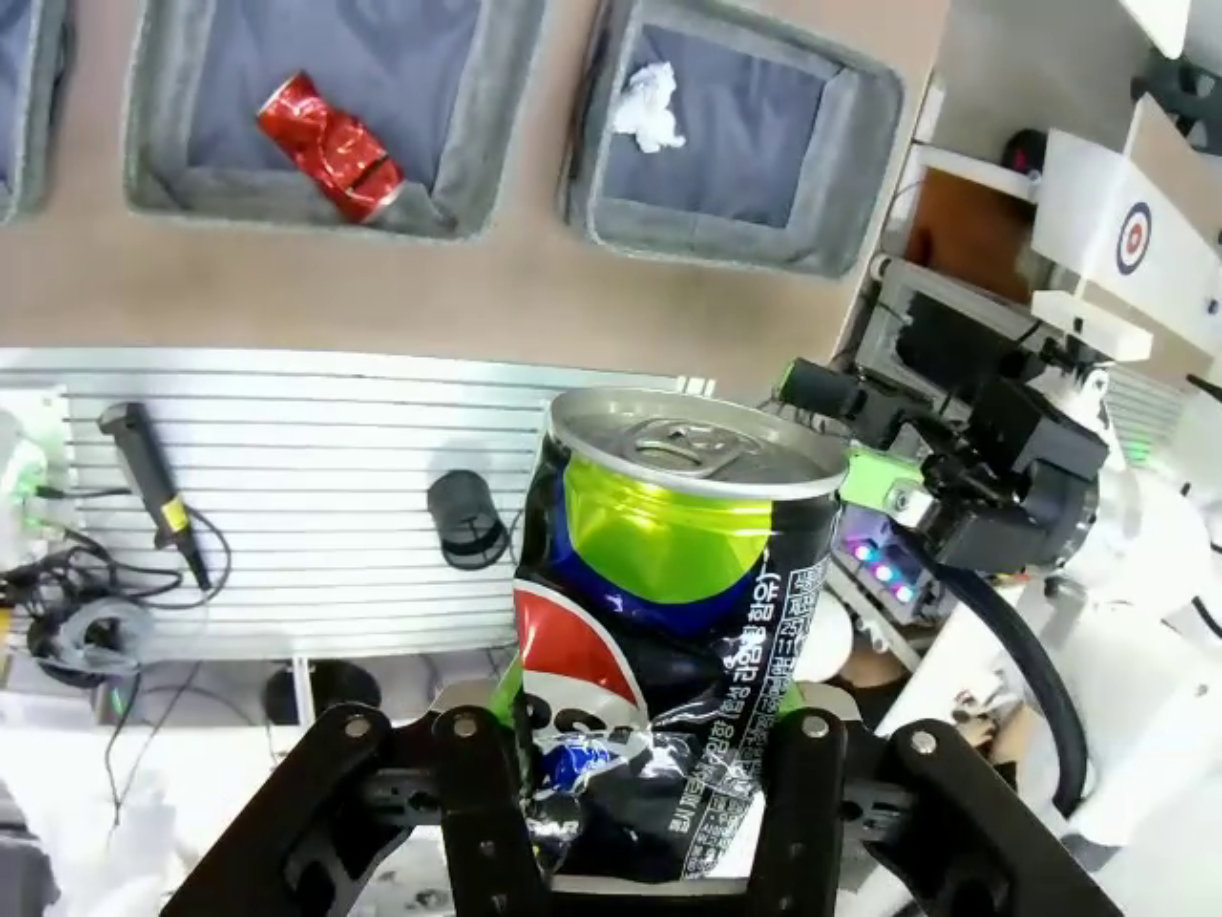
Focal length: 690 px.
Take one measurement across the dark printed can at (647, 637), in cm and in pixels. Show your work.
Physical size ≈ 5.1 cm
Edges: (516, 603), (791, 675)
Apparent size = √((791 − 516)² + (675 − 603)²) = 284 px
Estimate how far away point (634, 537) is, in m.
0.112
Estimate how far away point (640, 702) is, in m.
0.116
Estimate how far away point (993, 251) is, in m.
1.428
